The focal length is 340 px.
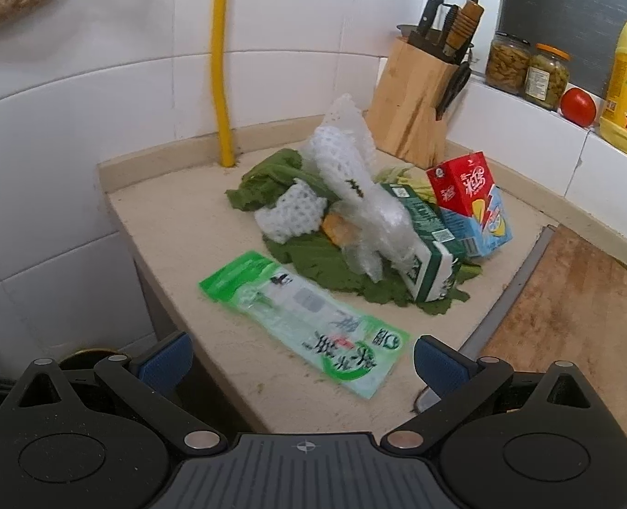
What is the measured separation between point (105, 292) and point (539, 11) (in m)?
1.011

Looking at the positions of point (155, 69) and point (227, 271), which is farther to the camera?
point (155, 69)

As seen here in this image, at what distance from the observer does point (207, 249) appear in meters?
0.347

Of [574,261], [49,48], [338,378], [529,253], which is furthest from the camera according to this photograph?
[529,253]

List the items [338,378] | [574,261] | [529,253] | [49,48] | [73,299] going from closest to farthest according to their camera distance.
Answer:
[338,378] < [49,48] < [574,261] < [529,253] < [73,299]

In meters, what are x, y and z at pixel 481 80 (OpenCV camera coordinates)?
(0.368, -0.382, 0.622)

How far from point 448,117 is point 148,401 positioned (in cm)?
70.1

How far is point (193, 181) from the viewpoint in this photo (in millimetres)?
466

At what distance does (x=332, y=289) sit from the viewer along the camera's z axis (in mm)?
314

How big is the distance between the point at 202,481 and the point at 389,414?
20.4cm

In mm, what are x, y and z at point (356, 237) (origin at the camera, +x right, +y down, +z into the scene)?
(41, -16, 330)

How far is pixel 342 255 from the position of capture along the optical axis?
0.353m

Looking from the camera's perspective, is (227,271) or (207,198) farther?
(207,198)

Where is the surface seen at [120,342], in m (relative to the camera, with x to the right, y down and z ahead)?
(-0.382, 0.174, 0.590)

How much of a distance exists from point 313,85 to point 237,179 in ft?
0.877

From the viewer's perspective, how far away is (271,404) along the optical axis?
0.218 m

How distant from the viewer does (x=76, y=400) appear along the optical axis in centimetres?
5.9

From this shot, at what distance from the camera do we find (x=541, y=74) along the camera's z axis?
1.504ft

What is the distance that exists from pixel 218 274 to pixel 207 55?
1.137ft

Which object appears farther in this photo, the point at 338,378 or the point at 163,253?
the point at 163,253

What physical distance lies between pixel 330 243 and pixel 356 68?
1.556 ft

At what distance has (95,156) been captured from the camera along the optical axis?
1.317 ft

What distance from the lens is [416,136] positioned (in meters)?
0.571
